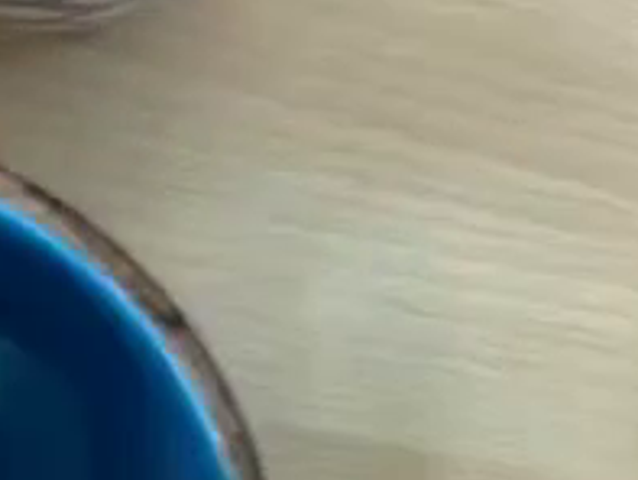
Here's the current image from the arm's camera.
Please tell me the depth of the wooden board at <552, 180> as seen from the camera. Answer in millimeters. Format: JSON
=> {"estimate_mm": 206}
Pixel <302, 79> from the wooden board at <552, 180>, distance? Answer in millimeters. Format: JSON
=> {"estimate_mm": 51}
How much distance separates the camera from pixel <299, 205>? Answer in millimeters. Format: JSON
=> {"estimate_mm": 196}
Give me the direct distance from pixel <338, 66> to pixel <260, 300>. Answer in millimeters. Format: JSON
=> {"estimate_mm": 45}
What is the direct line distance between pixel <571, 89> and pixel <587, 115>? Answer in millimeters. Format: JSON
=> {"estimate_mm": 6}
